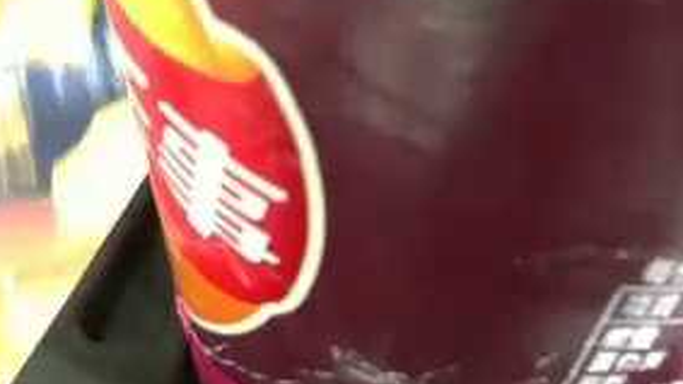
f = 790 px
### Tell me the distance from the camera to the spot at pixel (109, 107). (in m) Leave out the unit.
0.424

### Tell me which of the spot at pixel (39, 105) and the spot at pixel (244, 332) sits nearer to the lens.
spot at pixel (244, 332)

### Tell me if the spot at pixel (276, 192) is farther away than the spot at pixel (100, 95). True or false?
false

